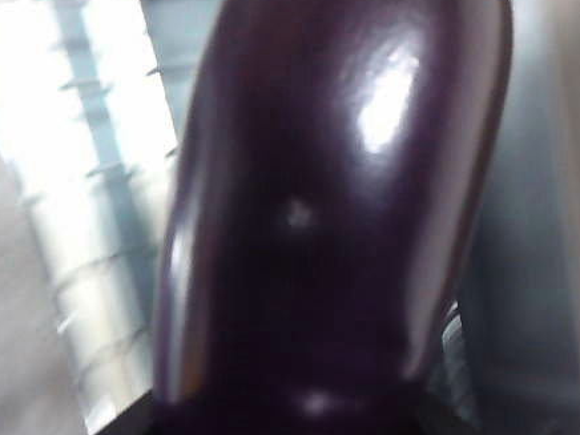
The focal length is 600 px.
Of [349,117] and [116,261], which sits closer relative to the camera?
[349,117]

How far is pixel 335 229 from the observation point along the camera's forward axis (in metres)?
0.078

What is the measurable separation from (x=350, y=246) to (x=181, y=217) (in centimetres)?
2.5

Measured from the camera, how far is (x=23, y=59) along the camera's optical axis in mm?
227

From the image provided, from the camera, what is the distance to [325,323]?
0.267 feet

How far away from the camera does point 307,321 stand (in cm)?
8.1

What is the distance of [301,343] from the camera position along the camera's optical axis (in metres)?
0.082

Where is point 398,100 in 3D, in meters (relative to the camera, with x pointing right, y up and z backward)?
(0.013, 0.015, -0.076)

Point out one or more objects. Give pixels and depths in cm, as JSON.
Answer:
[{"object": "eggplant", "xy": [337, 204], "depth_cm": 7.8}]

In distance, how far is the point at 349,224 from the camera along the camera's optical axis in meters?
0.078

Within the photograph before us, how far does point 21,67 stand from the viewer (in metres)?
0.226

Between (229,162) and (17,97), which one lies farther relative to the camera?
(17,97)

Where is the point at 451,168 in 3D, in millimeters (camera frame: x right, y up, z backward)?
(22, 7, -81)

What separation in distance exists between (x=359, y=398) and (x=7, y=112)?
189mm

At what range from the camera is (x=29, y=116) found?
0.227 m

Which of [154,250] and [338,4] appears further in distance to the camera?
[154,250]

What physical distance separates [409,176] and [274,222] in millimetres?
18

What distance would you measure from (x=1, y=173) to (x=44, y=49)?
5.1cm
